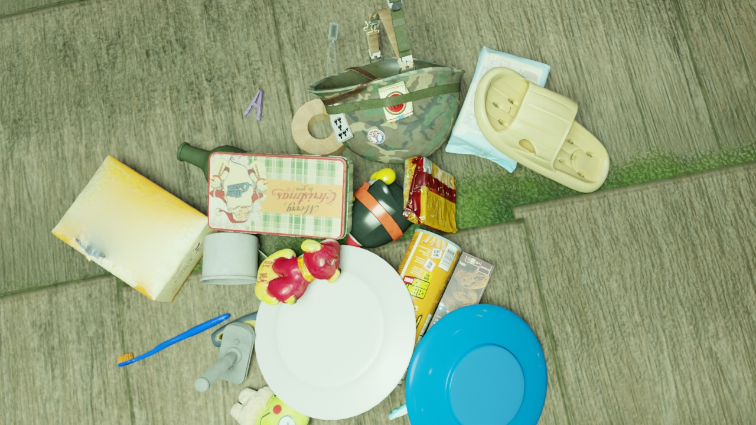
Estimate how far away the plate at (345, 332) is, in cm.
75.8
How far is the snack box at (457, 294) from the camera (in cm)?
80.3
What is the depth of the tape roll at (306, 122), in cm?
86.5
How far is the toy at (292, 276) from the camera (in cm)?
75.5
